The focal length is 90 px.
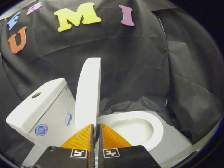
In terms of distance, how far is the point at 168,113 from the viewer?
3.046ft

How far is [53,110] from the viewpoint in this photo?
0.255 m

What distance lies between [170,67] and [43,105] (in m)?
1.081

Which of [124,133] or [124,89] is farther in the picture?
[124,89]

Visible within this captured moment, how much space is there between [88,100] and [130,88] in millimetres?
949

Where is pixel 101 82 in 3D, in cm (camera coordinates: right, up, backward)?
(-11.2, 1.6, -96.5)

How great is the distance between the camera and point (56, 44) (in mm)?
630

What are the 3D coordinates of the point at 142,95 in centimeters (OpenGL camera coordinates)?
(38.4, -15.5, -107.9)

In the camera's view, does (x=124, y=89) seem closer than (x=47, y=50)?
No

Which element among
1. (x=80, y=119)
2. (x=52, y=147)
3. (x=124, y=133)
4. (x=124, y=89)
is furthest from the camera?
(x=124, y=89)

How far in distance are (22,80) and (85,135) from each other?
1194mm

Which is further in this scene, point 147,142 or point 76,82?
point 76,82

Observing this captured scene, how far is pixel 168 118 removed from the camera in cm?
82.7

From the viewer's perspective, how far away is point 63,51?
0.693 meters

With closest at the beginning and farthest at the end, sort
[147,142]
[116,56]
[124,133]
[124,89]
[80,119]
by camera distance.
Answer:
[80,119] → [147,142] → [124,133] → [116,56] → [124,89]

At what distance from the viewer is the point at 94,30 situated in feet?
2.152

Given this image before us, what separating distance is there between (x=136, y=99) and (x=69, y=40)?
3.516 ft

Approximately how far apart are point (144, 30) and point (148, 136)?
1039 millimetres

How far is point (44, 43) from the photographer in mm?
584

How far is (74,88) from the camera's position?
927 millimetres

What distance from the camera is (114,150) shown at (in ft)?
0.200

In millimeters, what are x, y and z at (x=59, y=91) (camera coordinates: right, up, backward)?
(-223, -32, -332)

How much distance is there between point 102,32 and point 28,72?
932mm
